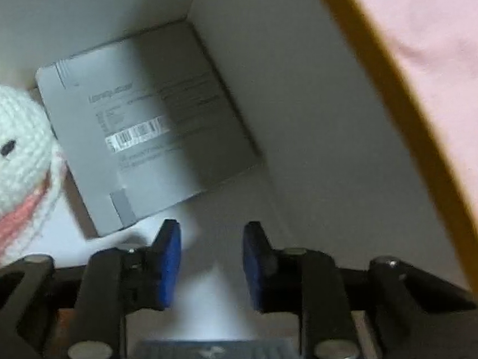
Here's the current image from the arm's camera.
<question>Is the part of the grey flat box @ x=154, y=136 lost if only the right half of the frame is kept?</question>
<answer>yes</answer>
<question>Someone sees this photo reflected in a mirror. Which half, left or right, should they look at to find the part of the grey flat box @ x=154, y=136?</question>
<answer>right</answer>
